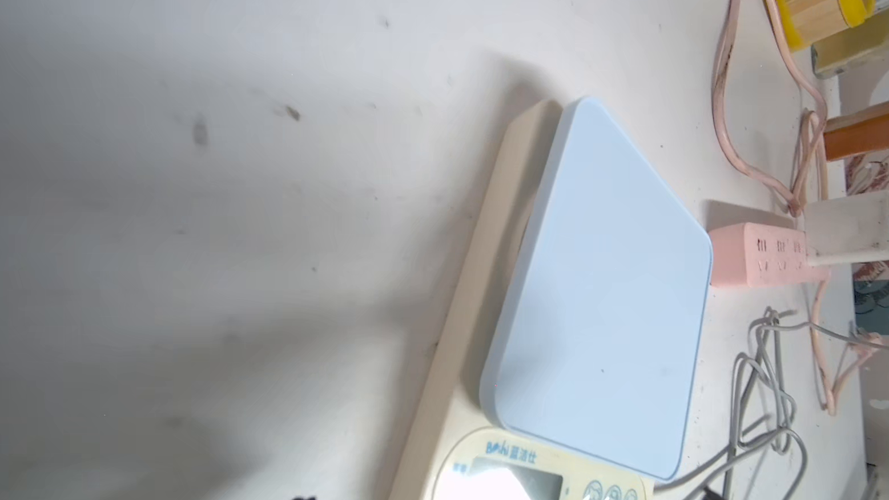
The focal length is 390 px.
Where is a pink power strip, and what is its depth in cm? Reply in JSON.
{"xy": [759, 251], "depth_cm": 28.1}
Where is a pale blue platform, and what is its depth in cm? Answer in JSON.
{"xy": [591, 361], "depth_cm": 14.6}
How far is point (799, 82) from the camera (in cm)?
44.7
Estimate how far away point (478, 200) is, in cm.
15.9
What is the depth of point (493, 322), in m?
0.134
